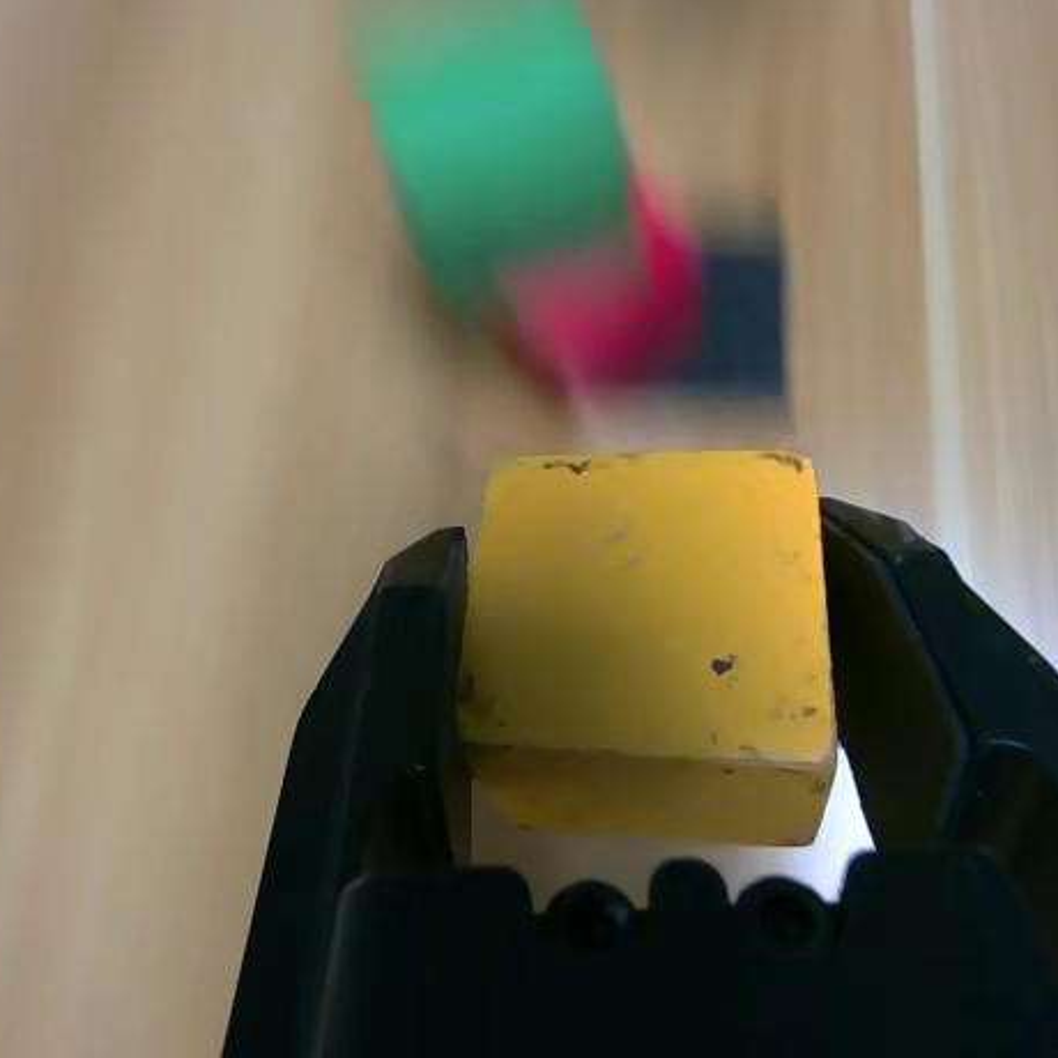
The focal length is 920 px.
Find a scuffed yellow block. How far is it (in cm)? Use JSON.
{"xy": [645, 631], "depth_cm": 10.0}
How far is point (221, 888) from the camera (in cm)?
19.9
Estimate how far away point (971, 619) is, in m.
0.09
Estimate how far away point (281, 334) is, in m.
0.24
